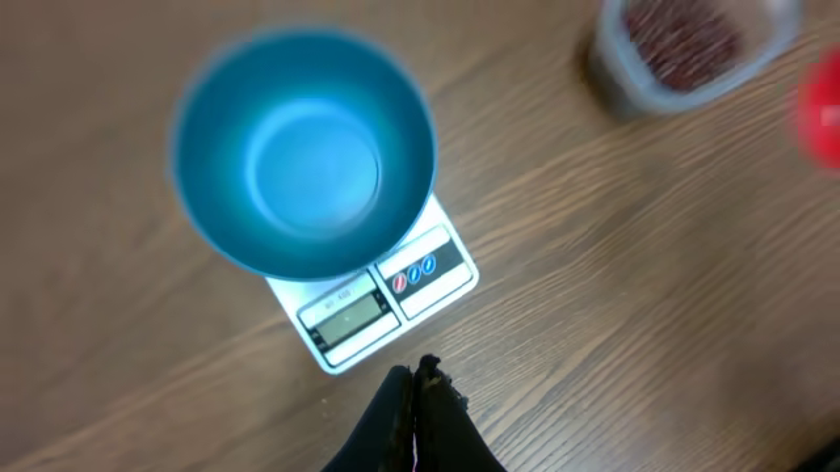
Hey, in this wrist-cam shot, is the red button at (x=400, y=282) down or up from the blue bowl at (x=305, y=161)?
down
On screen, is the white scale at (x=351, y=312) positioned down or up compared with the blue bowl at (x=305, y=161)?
down
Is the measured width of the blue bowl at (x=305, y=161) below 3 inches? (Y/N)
N
